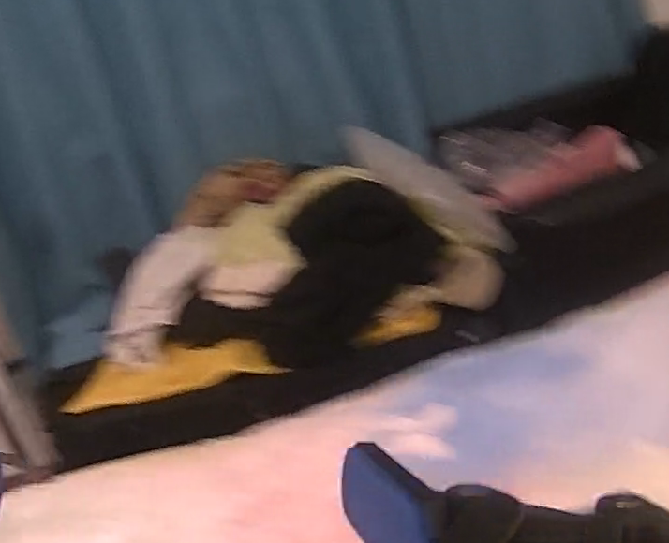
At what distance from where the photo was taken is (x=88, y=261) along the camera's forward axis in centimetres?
156.6

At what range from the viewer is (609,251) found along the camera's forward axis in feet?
3.146

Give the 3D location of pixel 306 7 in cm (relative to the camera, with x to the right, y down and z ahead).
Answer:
(-4.2, -57.4, 145.8)

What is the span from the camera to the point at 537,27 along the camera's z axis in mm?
1580

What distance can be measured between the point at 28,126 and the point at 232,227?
21.90 inches

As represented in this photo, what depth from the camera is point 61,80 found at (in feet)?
4.695

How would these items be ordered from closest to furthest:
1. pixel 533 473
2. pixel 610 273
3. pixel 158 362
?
pixel 533 473, pixel 610 273, pixel 158 362

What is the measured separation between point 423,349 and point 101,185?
2.801 ft

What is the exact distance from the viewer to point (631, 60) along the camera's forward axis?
5.345ft

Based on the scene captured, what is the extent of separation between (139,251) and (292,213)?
0.512m

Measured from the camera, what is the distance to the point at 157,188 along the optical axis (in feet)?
5.055

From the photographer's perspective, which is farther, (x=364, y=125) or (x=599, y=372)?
(x=364, y=125)

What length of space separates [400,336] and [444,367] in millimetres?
440

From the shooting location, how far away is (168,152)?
59.52 inches

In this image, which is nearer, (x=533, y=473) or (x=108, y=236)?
(x=533, y=473)

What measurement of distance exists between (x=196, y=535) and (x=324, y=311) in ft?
1.911

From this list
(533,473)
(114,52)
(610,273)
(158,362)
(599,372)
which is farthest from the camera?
(114,52)

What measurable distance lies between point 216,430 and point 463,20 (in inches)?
42.06

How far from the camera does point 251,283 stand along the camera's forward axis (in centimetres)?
116.1

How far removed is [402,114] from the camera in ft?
5.078

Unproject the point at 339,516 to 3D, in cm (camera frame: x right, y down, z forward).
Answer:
(1.0, 19.4, 53.8)

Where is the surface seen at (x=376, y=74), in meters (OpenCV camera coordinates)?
(0.105, -0.441, 1.541)

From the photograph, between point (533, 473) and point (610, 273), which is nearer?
point (533, 473)
